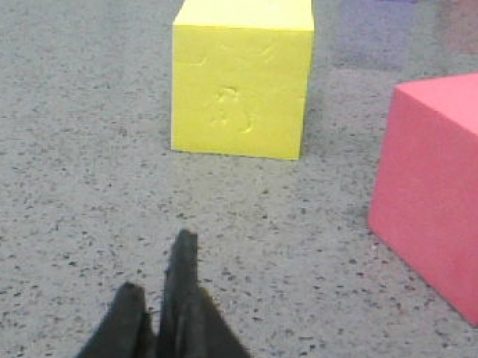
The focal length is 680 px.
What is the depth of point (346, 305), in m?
0.224
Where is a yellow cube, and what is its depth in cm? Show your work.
Pixel: (243, 43)
Edge pixels: (173, 70), (308, 77)
Apparent span = √((308 - 173)² + (77 - 70)²) = 135 px
Actual span ≈ 5.9 cm
Distance = focal length × actual span / apparent span = 680 × 5.9 / 135 = 29.7 cm
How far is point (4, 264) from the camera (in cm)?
24.2
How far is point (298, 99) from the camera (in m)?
0.299
